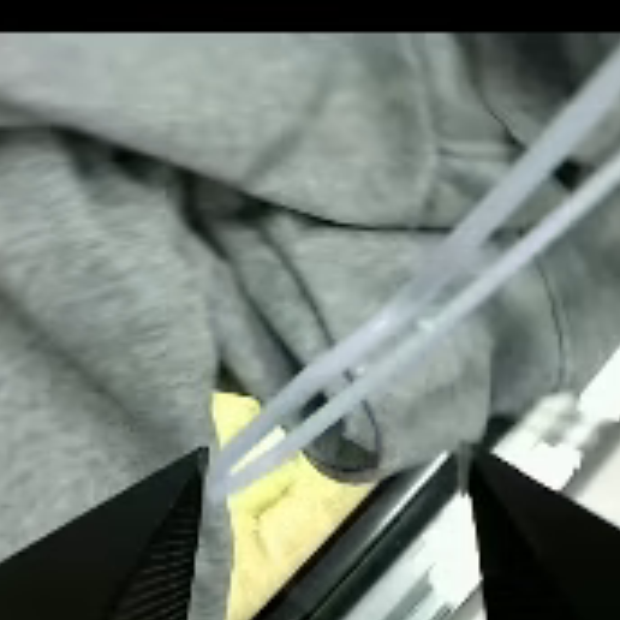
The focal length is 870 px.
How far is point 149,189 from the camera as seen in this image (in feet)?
0.965

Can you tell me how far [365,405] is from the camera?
31.6cm

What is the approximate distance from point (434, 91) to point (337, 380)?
108mm

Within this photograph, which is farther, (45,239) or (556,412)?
(556,412)

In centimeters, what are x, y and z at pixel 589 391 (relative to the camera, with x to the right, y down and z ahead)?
(12.2, 3.6, 37.8)

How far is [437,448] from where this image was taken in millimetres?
335

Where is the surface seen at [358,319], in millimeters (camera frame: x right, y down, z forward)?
(17, 3, 310)

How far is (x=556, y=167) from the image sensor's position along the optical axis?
1.131 feet

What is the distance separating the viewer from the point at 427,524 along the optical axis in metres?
0.355

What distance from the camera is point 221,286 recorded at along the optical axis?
12.19 inches

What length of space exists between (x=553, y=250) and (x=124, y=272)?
0.581 ft

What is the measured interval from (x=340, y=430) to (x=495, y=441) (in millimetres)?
82

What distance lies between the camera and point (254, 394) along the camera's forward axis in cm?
31.3

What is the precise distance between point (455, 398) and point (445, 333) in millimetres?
26

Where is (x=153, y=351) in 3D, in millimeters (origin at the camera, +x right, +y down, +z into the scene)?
(-50, 13, 278)

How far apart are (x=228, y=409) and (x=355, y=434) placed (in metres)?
0.048

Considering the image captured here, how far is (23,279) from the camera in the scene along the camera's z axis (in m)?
0.269

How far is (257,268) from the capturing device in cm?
31.1

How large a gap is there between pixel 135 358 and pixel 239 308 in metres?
0.049
